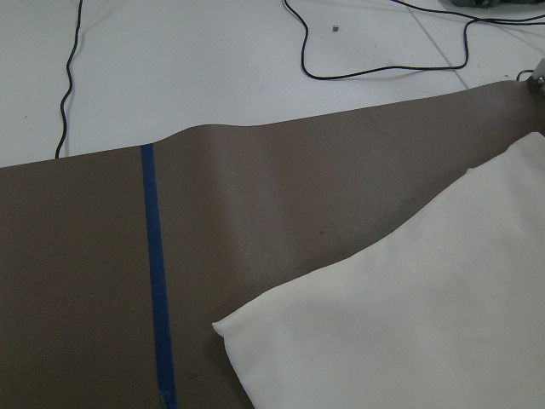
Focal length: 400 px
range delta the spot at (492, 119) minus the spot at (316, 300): 103 millimeters
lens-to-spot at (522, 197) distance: 314 millimeters
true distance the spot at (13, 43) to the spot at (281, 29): 398 millimeters
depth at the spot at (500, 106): 370 millimeters
